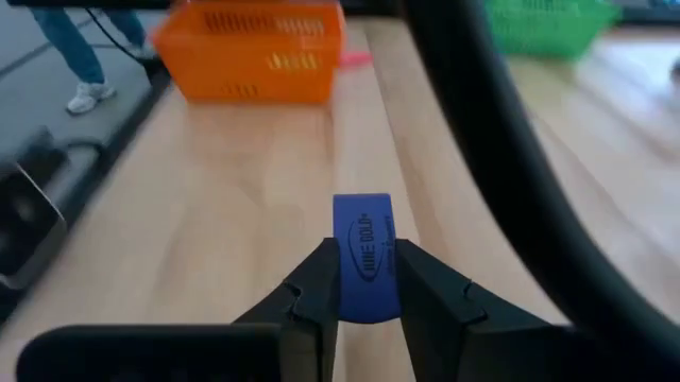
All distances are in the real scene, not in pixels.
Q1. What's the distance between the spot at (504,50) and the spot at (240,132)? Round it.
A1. 0.33m

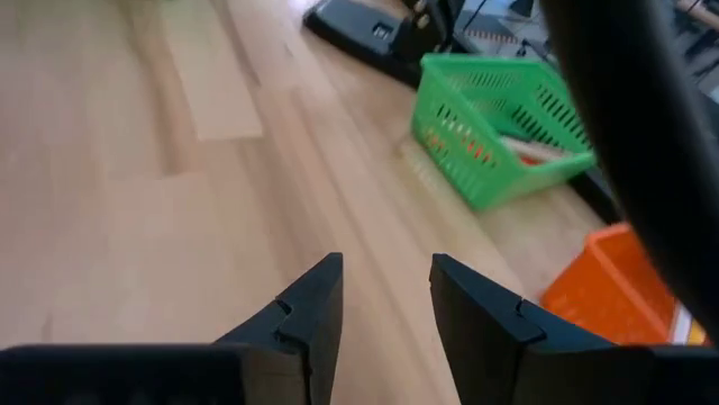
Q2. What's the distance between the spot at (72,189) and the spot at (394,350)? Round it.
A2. 0.17m

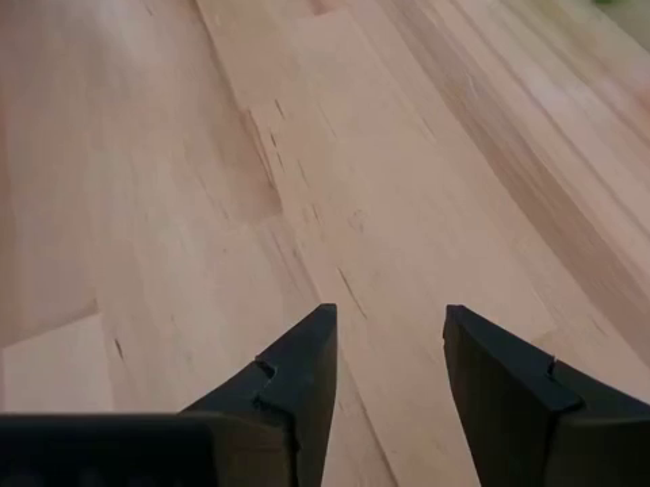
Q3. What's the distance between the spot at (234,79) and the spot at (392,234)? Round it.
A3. 0.14m

